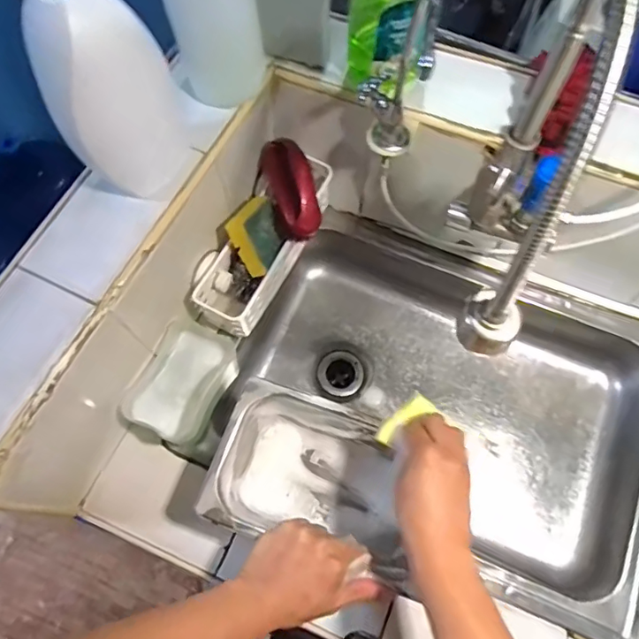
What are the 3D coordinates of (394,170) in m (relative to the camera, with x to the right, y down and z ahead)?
(0.092, -0.181, 0.628)

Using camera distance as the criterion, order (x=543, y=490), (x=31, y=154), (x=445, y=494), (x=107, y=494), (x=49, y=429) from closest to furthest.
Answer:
(x=445, y=494), (x=49, y=429), (x=107, y=494), (x=543, y=490), (x=31, y=154)

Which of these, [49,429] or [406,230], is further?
[406,230]

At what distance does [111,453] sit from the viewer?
0.65m

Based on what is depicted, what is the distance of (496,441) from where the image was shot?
0.75 meters

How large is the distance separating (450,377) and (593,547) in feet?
0.95

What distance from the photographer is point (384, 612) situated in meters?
0.58

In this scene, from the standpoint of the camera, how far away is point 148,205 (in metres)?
0.55

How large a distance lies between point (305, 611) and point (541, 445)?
431 mm

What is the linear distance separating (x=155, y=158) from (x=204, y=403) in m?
0.28

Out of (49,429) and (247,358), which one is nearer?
(49,429)

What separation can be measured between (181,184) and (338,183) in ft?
0.86

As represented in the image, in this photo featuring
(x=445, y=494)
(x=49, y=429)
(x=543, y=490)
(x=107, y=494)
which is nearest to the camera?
(x=445, y=494)

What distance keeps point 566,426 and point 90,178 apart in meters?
0.71

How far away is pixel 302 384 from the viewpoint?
78.6 cm

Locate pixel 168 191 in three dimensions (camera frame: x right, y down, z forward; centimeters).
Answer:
(-15.8, -13.5, 55.0)

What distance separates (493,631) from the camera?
0.40 metres

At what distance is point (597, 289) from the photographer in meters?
0.71

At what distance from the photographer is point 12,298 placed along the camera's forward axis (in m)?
0.51

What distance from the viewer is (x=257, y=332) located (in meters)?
0.79

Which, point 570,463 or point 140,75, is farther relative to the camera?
point 570,463

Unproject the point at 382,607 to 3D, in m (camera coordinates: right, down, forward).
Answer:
(0.072, 0.328, 0.587)

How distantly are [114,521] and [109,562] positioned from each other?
2.866 ft
